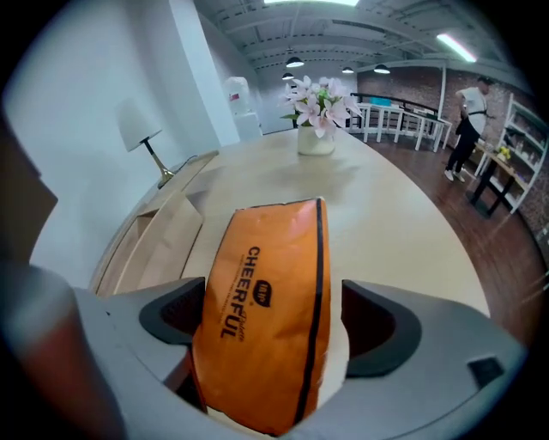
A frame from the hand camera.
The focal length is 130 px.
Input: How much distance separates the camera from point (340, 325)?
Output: 9.4 centimeters
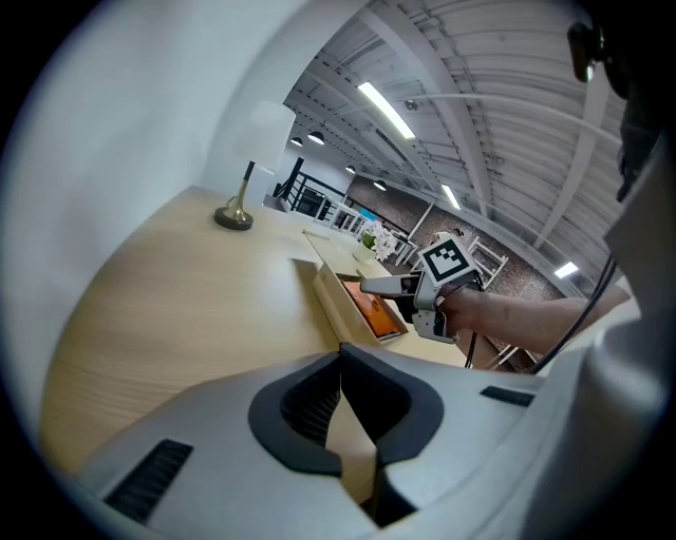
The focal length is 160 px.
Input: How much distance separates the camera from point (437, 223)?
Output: 460.2 centimeters
